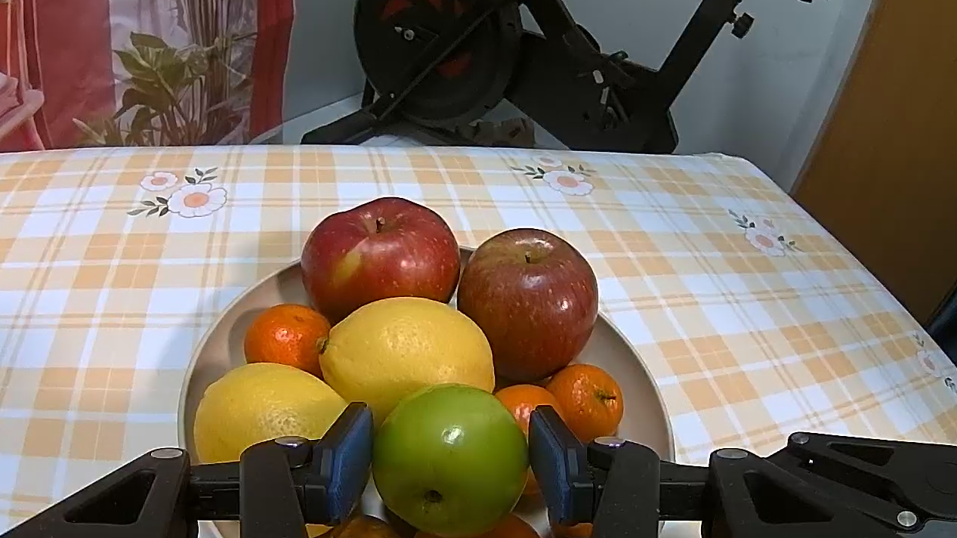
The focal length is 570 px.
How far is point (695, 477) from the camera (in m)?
0.10
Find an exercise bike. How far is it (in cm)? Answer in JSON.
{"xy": [444, 45], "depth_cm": 123.4}
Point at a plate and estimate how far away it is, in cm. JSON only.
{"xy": [222, 349], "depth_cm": 22.0}
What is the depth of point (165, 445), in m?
0.20
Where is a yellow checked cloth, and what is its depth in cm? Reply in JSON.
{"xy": [37, 301], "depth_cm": 24.3}
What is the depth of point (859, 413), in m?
0.28
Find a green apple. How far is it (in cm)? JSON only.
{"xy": [449, 458], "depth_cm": 13.6}
